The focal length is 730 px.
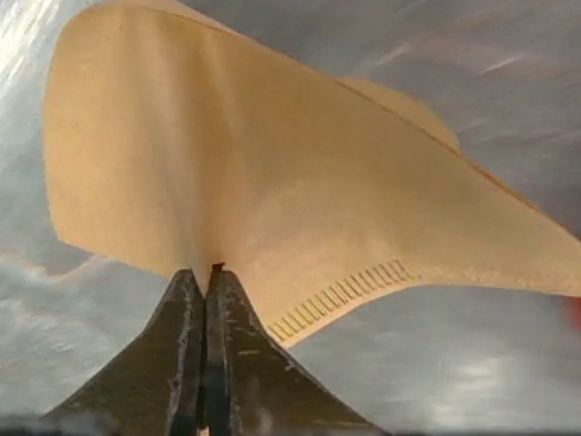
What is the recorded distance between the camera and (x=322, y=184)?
151 mm

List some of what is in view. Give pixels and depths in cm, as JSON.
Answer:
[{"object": "brown paper coffee filter", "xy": [248, 172], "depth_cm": 14.4}]

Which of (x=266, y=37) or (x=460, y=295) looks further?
(x=460, y=295)

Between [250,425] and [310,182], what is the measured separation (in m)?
0.080

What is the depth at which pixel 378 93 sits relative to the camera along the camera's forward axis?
0.234 meters

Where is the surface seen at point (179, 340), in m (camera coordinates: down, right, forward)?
(0.018, -0.016, 0.104)

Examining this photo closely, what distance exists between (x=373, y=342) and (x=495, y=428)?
60 mm

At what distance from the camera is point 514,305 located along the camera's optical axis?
0.264 meters

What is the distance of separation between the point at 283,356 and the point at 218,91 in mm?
57

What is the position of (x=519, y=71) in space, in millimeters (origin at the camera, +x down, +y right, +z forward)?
(-48, 73, 242)

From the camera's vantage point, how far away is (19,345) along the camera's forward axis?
23.2cm

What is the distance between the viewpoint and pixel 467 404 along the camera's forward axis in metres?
0.271

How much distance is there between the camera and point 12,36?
20.8cm

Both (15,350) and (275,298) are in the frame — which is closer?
(275,298)

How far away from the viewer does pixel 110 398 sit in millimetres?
83

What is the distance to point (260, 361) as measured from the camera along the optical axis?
0.318 feet

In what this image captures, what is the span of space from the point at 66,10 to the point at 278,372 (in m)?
0.155

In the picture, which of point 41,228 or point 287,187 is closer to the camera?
point 287,187
